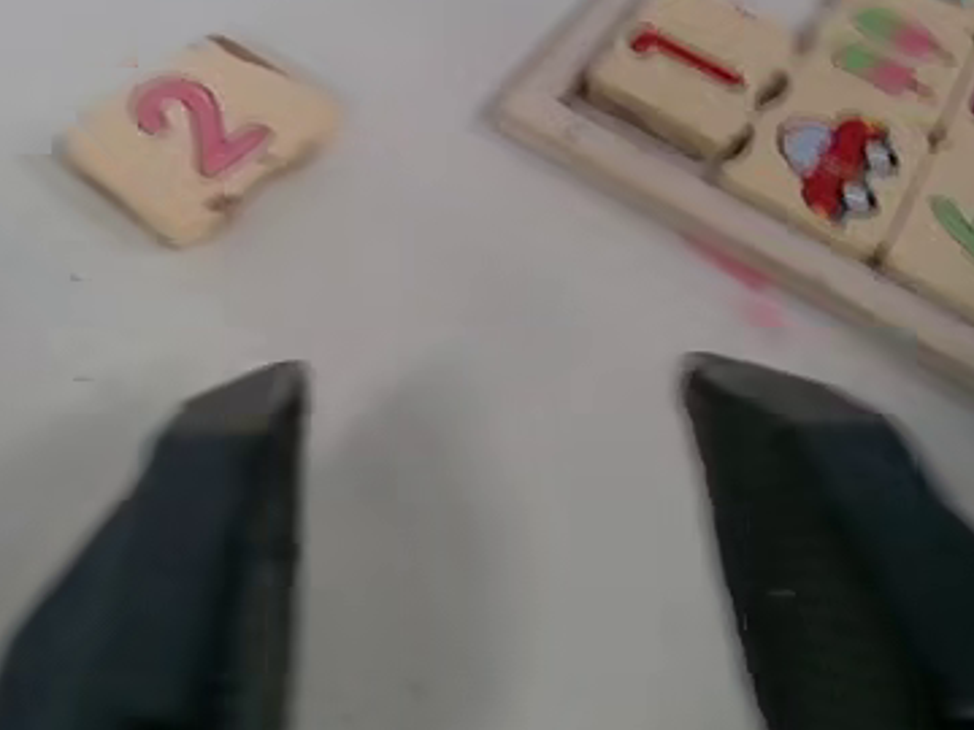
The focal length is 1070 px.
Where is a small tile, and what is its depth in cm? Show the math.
Position in the image: (688, 66)
Edges: (623, 28), (753, 99)
Span in pixels = √((753 − 623)² + (99 − 28)²) = 148 px
True span ≈ 2.7 cm
Distance from the camera = focal length × true span ÷ span in pixels = 1070 × 2.7 ÷ 148 = 19.5 cm
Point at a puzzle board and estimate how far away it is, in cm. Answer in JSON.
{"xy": [934, 66], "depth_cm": 20.1}
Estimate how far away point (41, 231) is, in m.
0.151
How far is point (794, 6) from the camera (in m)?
0.209
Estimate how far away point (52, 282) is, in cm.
14.7
